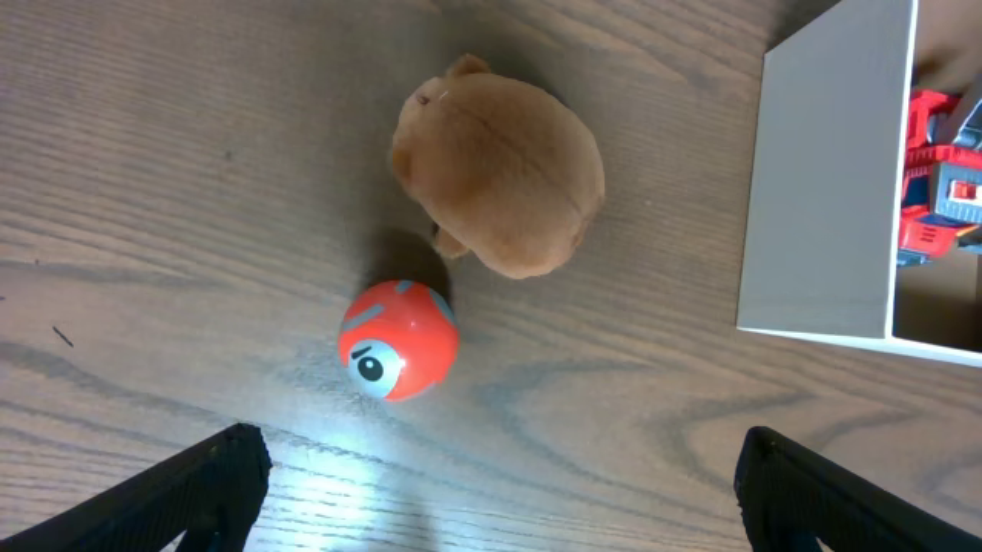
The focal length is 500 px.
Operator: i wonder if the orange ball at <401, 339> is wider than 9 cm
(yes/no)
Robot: no
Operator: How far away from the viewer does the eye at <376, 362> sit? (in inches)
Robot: 8.8 in or so.
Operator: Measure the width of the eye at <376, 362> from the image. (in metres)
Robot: My estimate is 0.025 m.
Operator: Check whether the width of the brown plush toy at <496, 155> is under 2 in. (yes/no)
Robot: no
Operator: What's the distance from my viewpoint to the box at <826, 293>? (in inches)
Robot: Somewhere near 9.7 in.
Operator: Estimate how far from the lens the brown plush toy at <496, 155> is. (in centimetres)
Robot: Maybe 21.5 cm.
